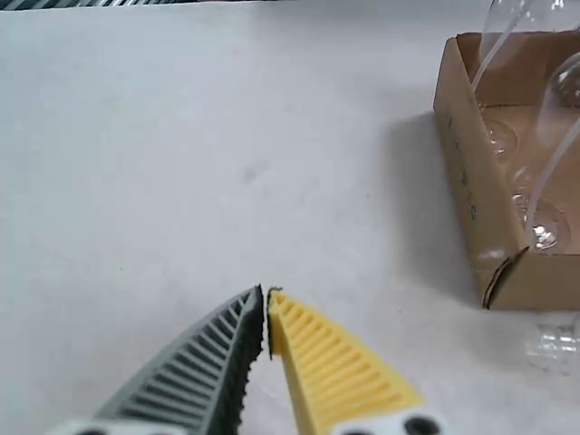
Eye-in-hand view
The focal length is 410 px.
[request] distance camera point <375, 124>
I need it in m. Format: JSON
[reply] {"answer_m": 0.344}
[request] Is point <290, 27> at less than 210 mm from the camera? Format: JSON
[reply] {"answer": false}
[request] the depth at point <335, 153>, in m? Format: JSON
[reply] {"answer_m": 0.330}
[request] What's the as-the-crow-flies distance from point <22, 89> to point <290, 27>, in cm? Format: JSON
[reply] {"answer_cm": 29.2}
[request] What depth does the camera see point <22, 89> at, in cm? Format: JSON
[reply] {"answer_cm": 43.1}
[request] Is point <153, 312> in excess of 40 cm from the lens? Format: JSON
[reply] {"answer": false}
